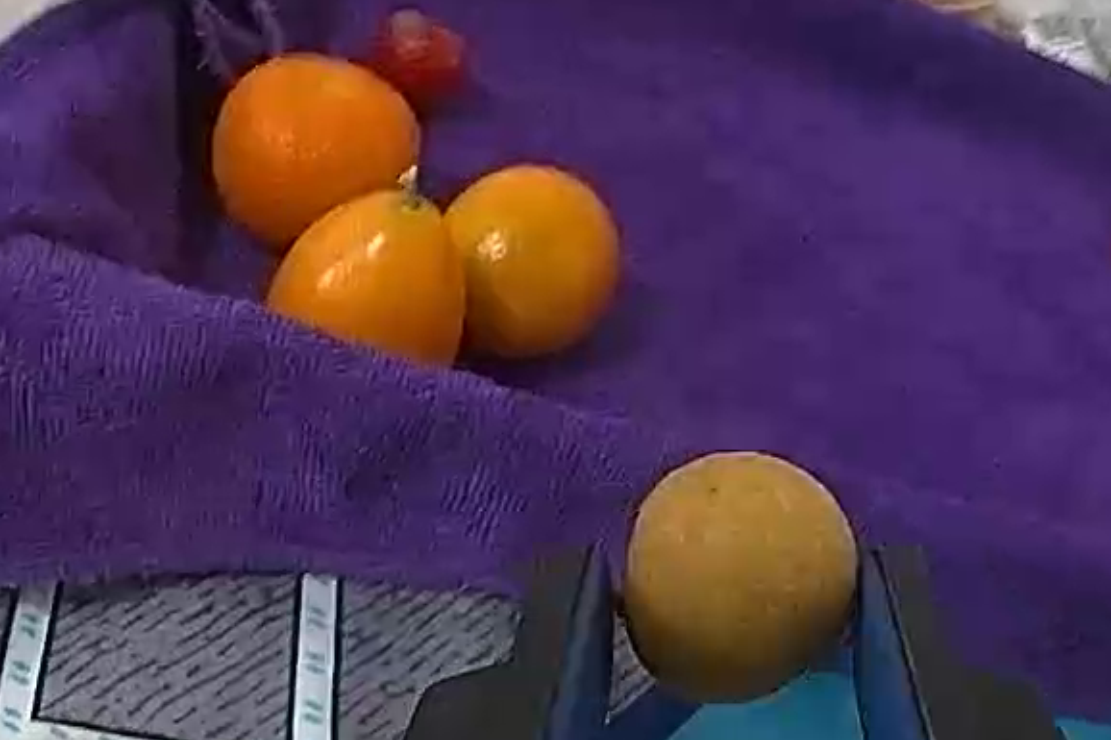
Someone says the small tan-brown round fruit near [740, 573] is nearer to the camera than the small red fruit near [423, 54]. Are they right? yes
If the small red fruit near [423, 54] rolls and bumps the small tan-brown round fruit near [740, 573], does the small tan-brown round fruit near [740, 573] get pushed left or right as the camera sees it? right
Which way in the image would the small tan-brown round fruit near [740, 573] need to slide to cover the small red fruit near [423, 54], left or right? left
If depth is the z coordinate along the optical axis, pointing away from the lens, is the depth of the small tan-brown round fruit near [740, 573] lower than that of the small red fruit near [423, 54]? yes
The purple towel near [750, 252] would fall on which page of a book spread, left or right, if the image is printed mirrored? left
